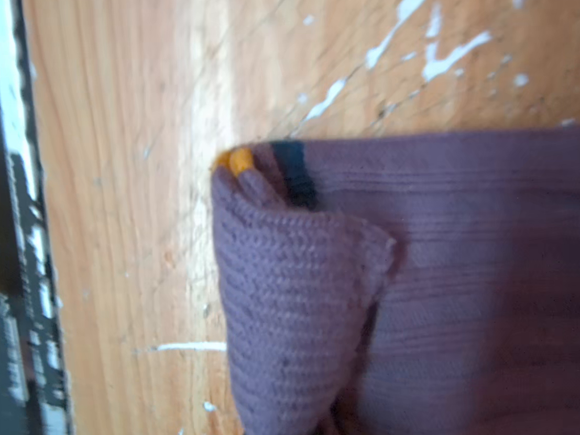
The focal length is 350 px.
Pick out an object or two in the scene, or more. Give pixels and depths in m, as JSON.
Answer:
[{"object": "purple sock", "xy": [554, 279], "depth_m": 0.092}]

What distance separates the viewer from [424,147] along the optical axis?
9.1 centimetres

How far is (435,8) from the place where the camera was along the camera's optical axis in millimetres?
89

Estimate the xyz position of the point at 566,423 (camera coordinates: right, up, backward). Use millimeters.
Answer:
(78, -55, -100)

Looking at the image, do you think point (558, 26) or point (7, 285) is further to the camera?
point (7, 285)

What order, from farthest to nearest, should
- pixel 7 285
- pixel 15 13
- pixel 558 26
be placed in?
pixel 7 285 > pixel 15 13 > pixel 558 26

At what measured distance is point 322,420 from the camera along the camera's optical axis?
3.36 inches

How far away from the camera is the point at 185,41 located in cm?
10.0

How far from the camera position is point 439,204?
3.62 inches

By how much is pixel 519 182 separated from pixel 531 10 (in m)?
0.038

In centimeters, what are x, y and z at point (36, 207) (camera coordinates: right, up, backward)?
(-8.9, 0.3, -12.1)

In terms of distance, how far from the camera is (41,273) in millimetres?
126

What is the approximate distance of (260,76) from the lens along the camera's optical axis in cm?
9.8

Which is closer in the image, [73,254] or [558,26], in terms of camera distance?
[558,26]

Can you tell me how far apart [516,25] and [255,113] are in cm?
6.7

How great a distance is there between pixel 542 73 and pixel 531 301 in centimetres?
5.4

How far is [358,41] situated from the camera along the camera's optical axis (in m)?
0.093

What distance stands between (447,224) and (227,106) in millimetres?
67
